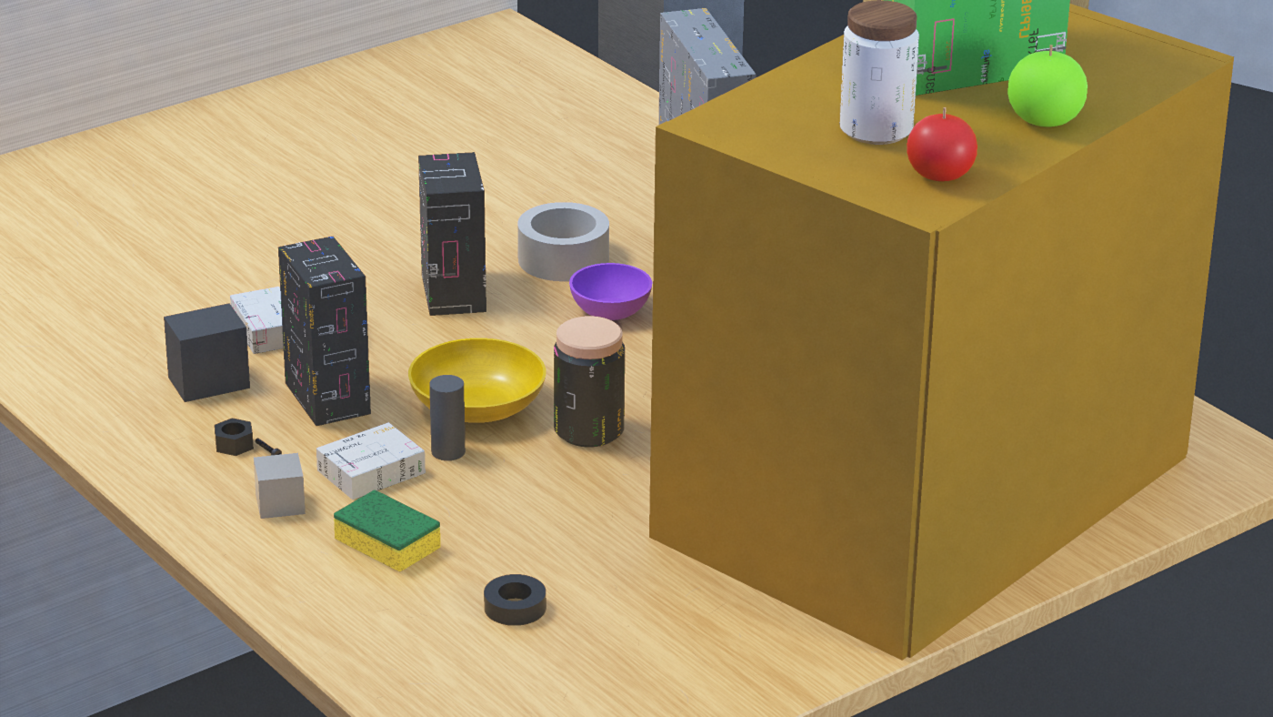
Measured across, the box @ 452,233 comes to 7 centimeters.
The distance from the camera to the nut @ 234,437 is 321 centimeters.
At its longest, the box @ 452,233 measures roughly 18 centimeters.
